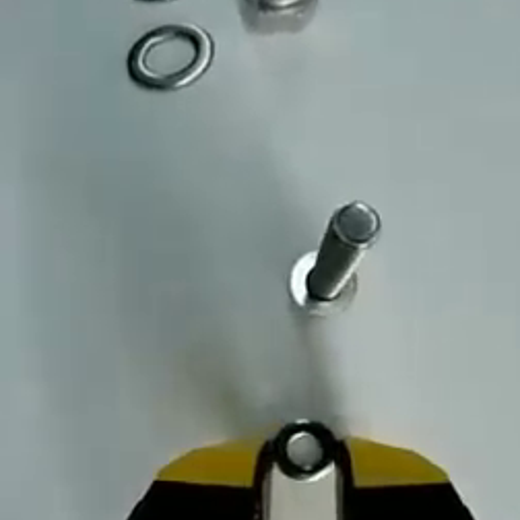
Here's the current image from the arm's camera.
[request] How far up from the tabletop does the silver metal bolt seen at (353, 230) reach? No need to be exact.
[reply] 62 millimeters
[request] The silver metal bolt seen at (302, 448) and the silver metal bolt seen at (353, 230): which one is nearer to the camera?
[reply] the silver metal bolt seen at (353, 230)
